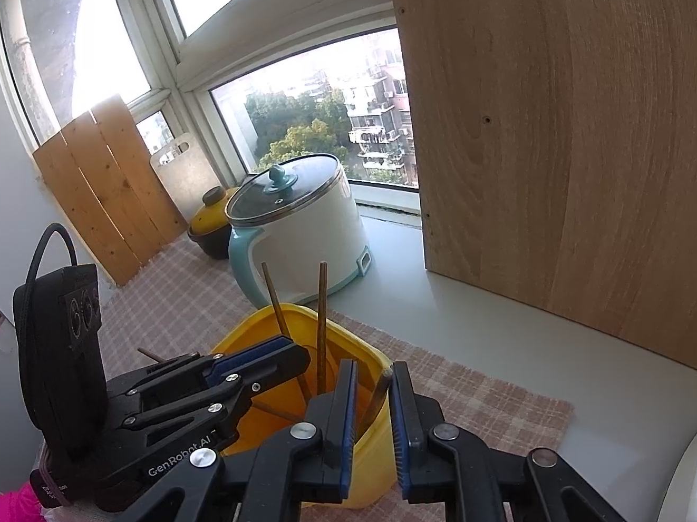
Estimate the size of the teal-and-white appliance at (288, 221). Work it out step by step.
Actual span ~ 18.5 cm
Opposite edges: (271, 167), (314, 298)
Span in pixels = sqrt((314 - 271)**2 + (298 - 167)**2) = 138 px
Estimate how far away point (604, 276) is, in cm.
26.4
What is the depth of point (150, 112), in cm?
63.9
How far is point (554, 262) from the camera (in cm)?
29.9
